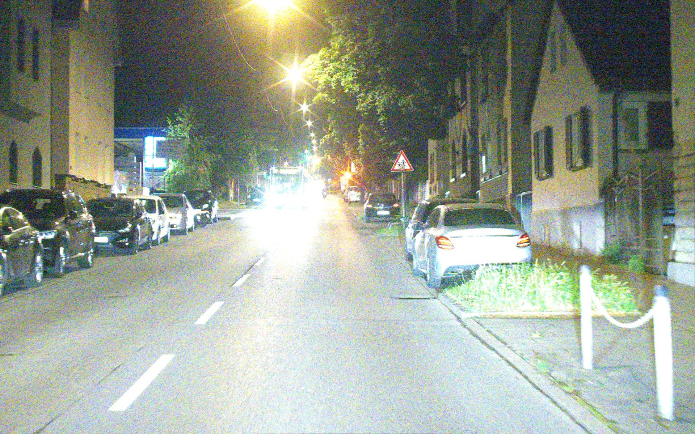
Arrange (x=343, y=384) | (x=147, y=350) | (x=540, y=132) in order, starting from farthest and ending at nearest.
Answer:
(x=540, y=132) → (x=147, y=350) → (x=343, y=384)

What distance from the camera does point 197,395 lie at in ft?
32.1

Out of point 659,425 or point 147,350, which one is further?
point 147,350

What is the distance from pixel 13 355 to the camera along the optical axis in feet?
40.6

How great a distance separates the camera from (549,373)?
1071 cm

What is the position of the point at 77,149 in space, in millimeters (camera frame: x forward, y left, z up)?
(43066, 9307, 2184)

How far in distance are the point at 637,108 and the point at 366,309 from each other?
11.9 meters

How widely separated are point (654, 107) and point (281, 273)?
9.05m

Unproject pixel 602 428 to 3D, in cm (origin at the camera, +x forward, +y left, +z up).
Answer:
(831, -173, -144)

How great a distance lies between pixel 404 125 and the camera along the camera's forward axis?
41912mm

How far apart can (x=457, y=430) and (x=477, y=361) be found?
360 centimetres

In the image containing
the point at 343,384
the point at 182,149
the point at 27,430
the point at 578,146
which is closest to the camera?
the point at 27,430

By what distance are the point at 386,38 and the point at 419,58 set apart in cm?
144

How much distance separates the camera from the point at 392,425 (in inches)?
337

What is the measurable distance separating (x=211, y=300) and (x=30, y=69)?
722 inches

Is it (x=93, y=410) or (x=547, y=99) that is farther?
(x=547, y=99)

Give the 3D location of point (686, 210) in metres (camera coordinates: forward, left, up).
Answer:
(20.90, -5.75, 0.04)

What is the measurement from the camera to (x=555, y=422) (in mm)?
8675

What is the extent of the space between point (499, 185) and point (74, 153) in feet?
49.8

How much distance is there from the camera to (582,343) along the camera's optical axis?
1315 centimetres

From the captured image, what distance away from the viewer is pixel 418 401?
9.67 m

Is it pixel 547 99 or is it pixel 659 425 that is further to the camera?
pixel 547 99

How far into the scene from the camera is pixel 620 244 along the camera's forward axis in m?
26.8
